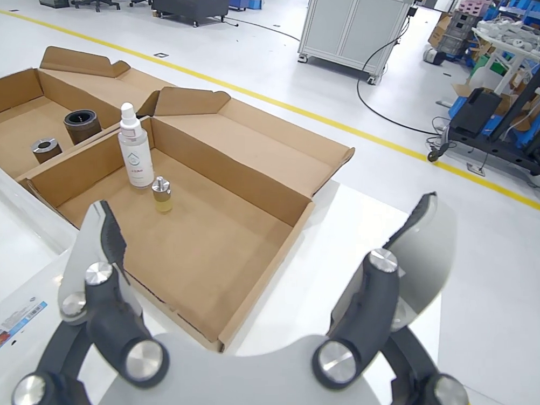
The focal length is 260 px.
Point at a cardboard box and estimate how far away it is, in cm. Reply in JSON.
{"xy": [243, 171], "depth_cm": 41.1}
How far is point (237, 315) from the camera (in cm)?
24.9
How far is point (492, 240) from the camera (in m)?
1.29
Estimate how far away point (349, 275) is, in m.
0.37
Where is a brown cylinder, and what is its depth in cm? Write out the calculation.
Position in the image: (82, 124)
Edges: (67, 131), (97, 116)
Span in the image = sqrt((97 - 67)^2 + (131 - 116)^2) = 34 px
Physical span: about 5.2 cm
Depth = focal length * physical span / span in the image = 260 * 5.2 / 34 = 39.8 cm
